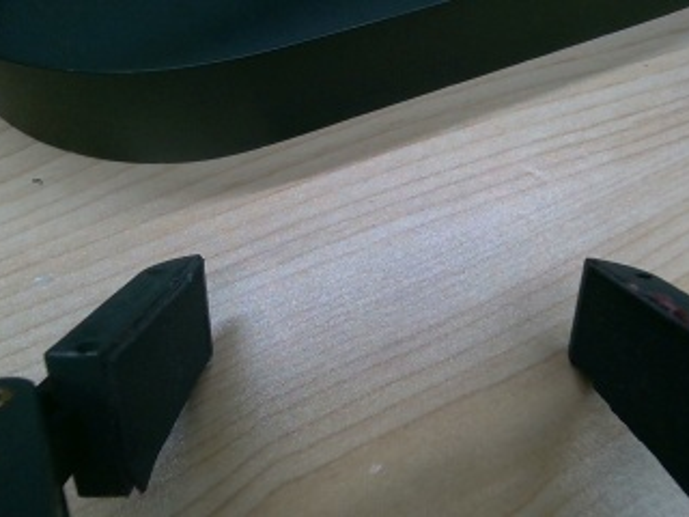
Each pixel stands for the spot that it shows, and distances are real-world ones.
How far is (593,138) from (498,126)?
26 mm

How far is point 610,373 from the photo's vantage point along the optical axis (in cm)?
8.0

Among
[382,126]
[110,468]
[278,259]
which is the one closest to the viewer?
[110,468]

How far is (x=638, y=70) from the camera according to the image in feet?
0.47

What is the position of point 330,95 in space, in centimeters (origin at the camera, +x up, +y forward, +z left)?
(4.2, 12.2, 0.4)

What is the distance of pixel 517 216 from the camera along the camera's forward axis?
118 mm

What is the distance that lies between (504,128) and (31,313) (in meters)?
0.13

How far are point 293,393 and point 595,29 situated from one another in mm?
143

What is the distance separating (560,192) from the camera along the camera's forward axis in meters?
0.12

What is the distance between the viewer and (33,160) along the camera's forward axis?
4.98 inches

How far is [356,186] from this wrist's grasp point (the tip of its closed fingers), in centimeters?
2.9

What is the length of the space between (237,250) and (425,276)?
45 mm

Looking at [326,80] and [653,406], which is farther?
[326,80]

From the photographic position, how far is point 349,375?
9.9 cm

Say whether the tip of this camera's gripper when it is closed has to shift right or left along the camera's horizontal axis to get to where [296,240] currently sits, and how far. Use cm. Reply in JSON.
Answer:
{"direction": "left", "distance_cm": 2.2}

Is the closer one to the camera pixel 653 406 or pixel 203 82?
pixel 653 406

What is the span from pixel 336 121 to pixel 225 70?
3.8cm

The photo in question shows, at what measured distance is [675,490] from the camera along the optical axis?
0.09 m

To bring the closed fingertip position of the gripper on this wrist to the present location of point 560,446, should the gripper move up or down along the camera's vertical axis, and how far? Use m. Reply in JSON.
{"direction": "down", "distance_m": 0.030}

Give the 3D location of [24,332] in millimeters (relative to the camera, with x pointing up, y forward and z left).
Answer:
(-16, 103, 71)

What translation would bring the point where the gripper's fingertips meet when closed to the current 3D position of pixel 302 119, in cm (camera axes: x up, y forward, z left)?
(4.5, 1.2, 2.1)

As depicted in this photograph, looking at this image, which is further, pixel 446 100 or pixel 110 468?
pixel 446 100

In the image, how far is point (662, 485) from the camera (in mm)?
88

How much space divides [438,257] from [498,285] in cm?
1.5

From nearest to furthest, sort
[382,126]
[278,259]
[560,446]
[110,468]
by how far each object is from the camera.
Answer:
[110,468] → [560,446] → [278,259] → [382,126]

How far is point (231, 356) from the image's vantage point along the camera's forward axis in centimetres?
10.1

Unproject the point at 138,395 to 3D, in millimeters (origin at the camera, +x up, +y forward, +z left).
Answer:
(-19, 66, 29)
